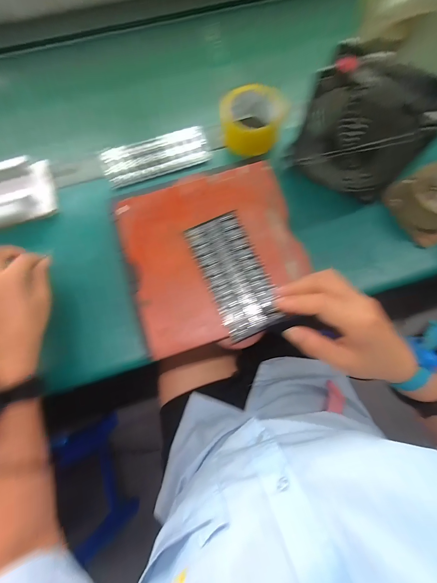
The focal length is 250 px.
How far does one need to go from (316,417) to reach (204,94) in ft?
2.22

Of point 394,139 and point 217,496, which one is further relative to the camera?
point 394,139

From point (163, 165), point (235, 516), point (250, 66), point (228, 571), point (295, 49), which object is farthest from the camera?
point (250, 66)

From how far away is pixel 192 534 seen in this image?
212 mm

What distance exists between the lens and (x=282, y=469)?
233 millimetres

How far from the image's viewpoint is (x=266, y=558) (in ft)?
0.61

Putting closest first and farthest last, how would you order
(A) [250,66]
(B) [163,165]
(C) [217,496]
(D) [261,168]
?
(C) [217,496] → (D) [261,168] → (B) [163,165] → (A) [250,66]

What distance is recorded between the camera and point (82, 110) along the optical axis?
0.54m

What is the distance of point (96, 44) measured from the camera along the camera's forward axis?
52.0 centimetres

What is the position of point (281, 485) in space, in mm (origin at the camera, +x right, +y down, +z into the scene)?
(55, 171, 222)

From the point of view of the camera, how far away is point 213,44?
0.52 metres

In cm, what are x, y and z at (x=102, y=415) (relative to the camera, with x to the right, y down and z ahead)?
(-35.5, 37.9, 77.0)

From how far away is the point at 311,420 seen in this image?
1.060ft

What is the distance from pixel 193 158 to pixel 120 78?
1.055ft

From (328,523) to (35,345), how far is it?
341 millimetres

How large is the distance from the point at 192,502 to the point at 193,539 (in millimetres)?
43

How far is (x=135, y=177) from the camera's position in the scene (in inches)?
16.14

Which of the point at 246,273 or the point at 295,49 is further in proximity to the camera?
the point at 295,49

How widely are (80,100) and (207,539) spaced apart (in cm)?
74.8

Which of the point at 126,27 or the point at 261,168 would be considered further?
the point at 126,27

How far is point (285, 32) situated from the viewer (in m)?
0.47

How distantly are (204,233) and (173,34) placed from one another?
487mm

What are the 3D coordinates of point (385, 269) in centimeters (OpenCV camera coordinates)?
(27.4, -3.5, 41.4)
